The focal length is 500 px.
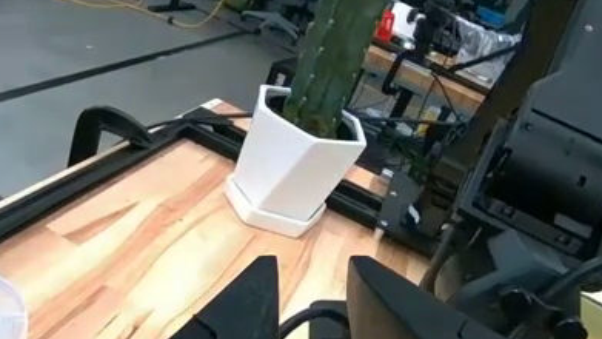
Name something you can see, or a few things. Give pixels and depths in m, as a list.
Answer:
- white pot [297, 177]: 0.562 m

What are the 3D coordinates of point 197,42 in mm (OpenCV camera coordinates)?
(-875, -1066, 4214)

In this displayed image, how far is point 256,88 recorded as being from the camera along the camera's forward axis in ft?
12.240

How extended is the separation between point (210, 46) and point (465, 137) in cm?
384.3

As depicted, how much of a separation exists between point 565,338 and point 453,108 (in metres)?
1.732

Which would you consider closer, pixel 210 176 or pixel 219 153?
pixel 210 176

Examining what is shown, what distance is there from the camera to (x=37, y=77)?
8.646 ft

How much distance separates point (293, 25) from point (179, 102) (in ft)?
6.986

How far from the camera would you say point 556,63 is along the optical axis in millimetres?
313

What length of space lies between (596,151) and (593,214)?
35 millimetres

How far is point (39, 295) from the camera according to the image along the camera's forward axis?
39.3 cm

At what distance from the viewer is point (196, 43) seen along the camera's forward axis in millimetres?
4156

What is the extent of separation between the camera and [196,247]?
52.1cm

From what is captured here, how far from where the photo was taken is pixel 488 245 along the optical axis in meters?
0.257

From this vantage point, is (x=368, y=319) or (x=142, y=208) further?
(x=142, y=208)

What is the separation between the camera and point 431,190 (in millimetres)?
675

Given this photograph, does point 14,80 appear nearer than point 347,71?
No

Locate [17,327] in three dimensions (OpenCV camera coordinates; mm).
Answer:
(-116, 65, 195)
